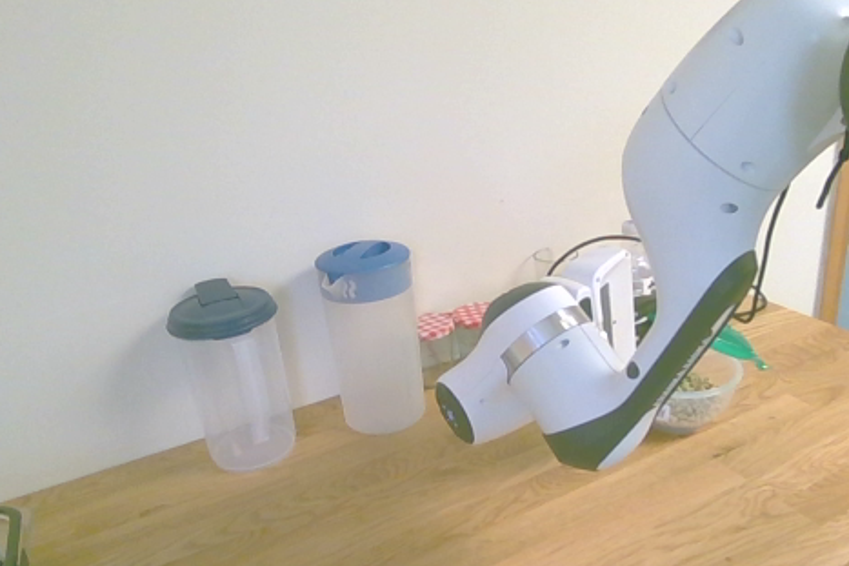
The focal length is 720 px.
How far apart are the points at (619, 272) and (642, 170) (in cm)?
30.2
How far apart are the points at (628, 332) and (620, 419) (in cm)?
24.8
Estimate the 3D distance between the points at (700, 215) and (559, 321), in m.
0.187
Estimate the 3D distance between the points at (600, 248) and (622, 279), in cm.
4.2
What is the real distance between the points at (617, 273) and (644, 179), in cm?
29.9
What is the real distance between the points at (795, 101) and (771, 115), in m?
0.015
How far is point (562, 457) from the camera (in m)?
0.636
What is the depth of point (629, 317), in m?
0.833
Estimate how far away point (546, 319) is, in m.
0.635
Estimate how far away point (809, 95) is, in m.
0.419
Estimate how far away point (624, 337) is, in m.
0.824
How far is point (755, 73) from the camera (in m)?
0.423
